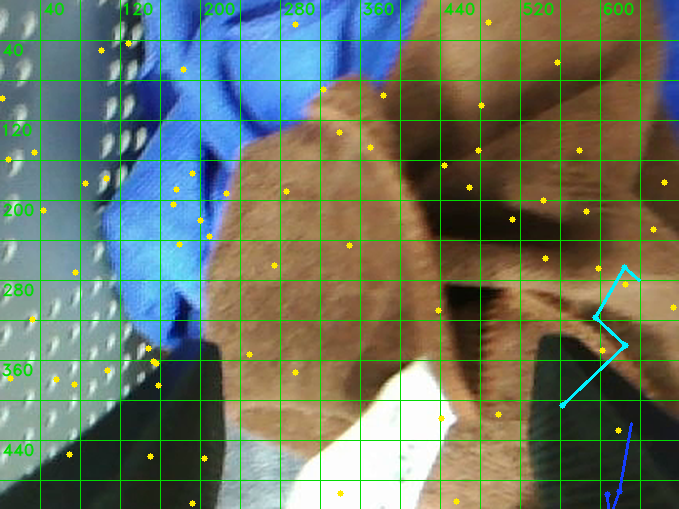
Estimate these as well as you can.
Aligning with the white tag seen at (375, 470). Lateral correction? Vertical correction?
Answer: Right 0.000 metres and down 0.014 metres
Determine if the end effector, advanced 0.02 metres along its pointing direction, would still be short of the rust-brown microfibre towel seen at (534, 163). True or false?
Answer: True
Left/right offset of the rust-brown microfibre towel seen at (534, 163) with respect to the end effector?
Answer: Right 0.032 metres
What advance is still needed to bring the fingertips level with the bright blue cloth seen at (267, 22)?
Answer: 0.078 metres
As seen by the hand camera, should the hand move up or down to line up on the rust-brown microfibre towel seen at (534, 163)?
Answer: Up
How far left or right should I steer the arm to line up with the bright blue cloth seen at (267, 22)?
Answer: Left 0.023 metres
